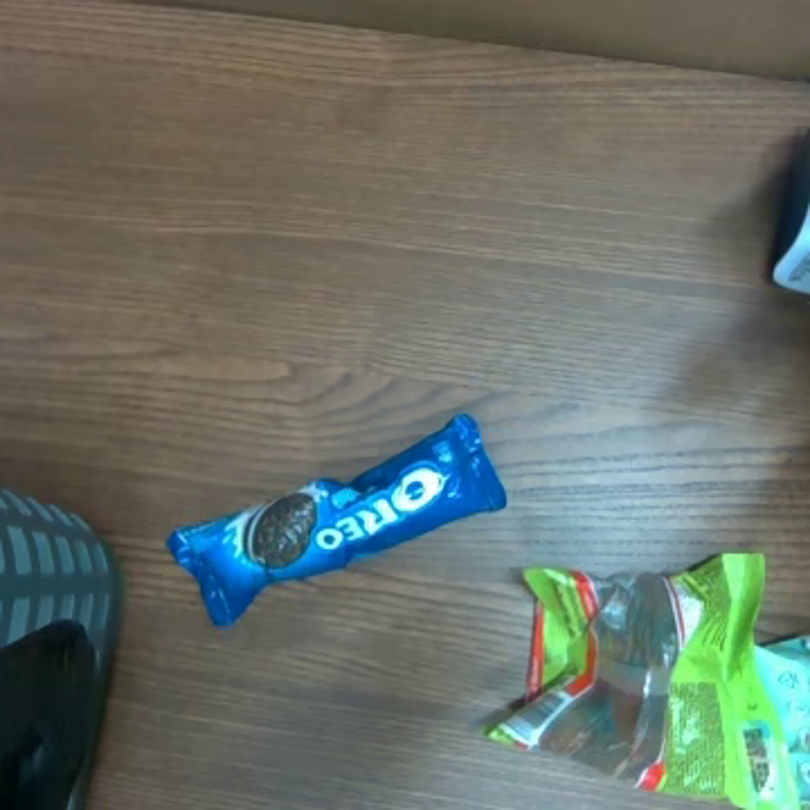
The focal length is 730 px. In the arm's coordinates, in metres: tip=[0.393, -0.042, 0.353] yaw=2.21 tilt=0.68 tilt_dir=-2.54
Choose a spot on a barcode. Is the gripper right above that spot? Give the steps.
Barcode: pixel (525, 727)
Where the gripper would land: (446, 591)
Error right in the image ≈ 0.043 m
Error up in the image ≈ -0.071 m
Image right, in the arm's axes = (cos(yaw), sin(yaw)) = (cos(2.21), sin(2.21)) = (-0.597, 0.803)
Image up, in the arm's axes = (-sin(yaw), cos(yaw)) = (-0.803, -0.597)
Move = error right · image right + error up · image up = 0.043 · (-0.597, 0.803) + (-0.071) · (-0.803, -0.597) = (0.031, 0.077) m
Goal = tip + move = (0.393, -0.042) + (0.031, 0.077) = (0.424, 0.035) m
Distance to move = √(0.031² + 0.077²) = 0.083 m
Lined up (within 0.02 m)? 0.083 ≥ 0.02, so no
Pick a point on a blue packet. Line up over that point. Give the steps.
Blue packet: pixel (336, 520)
Where the gripper would land: (446, 591)
Error right in the image ≈ -0.065 m
Error up in the image ≈ 0.040 m
Image right, in the arm's axes = (cos(yaw), sin(yaw)) = (cos(2.21), sin(2.21)) = (-0.597, 0.803)
Image up, in the arm's axes = (-sin(yaw), cos(yaw)) = (-0.803, -0.597)
Move = error right · image right + error up · image up = -0.065 · (-0.597, 0.803) + 0.040 · (-0.803, -0.597) = (0.007, -0.076) m
Goal = tip + move = (0.393, -0.042) + (0.007, -0.076) = (0.400, -0.118) m
Distance to move = √(0.007² + (-0.076)²) = 0.076 m
Lined up already (within 0.02 m)? 0.076 ≥ 0.02, so no
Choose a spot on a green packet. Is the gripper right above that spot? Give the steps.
Green packet: pixel (705, 716)
Where the gripper would land: (446, 591)
Error right in the image ≈ 0.144 m
Error up in the image ≈ -0.066 m
Image right, in the arm's axes = (cos(yaw), sin(yaw)) = (cos(2.21), sin(2.21)) = (-0.597, 0.803)
Image up, in the arm's axes = (-sin(yaw), cos(yaw)) = (-0.803, -0.597)
Move = error right · image right + error up · image up = 0.144 · (-0.597, 0.803) + (-0.066) · (-0.803, -0.597) = (-0.033, 0.155) m
Goal = tip + move = (0.393, -0.042) + (-0.033, 0.155) = (0.360, 0.113) m
Distance to move = √((-0.033)² + 0.155²) = 0.158 m
Lined up (within 0.02 m)? 0.158 ≥ 0.02, so no
